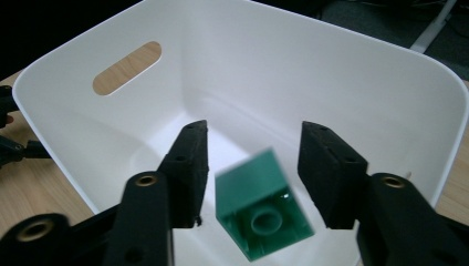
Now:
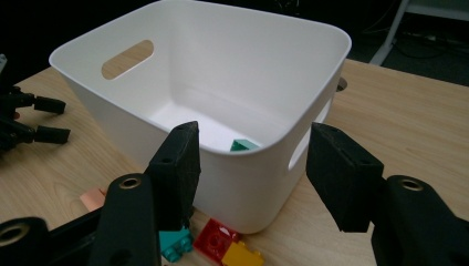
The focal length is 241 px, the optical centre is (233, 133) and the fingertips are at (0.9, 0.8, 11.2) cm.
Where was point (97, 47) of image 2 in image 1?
[85, 57]
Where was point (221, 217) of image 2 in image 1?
out of view
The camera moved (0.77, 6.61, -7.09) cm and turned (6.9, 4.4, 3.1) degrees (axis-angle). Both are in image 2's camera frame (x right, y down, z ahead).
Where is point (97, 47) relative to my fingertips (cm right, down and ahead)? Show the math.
Same point in image 1: (85, 57)
Lens distortion: small
Corrected for the turn = (85, 57) rotated by (-6.9, -4.4, -3.1) degrees = (60, 93)
Shift in y = 93 - 47 = 46 px
Pixels from centre = 93 - 133 = -40 px
Depth = (focal length * move down - pixels from centre * move ahead) / shift = (241 * 6.61 - (-40) * (-7.09)) / 46 = (1593.01 - 283.6) / 46 = 1309.41 / 46 = 28.5 cm
Right of the camera ≈ -16.2 cm
Down from the camera ≈ -10.3 cm
From the fingertips = (right, down, depth) - fingertips = (-16.2, -10.3, 28.5) - (0.9, 0.8, 11.2) = (-17.1, -11.1, 17.3) cm
Is that point where the fingertips would close? no
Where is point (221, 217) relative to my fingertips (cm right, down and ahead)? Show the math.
Same point in image 1: out of view, so can't triangulate
Depth ≈ 21.8 cm
Right of the camera = (x - centre x) * depth / focal length = (221 - 233) * 21.8 / 241 = -1.1 cm
Down from the camera = (y - centre y) * depth / focal length = (217 - 133) * 21.8 / 241 = 7.6 cm
From the fingertips = (right, down, depth) - fingertips = (-1.1, 7.6, 21.8) - (0.9, 0.8, 11.2) = (-2.0, 6.8, 10.6) cm
Is that point where the fingertips would close? no
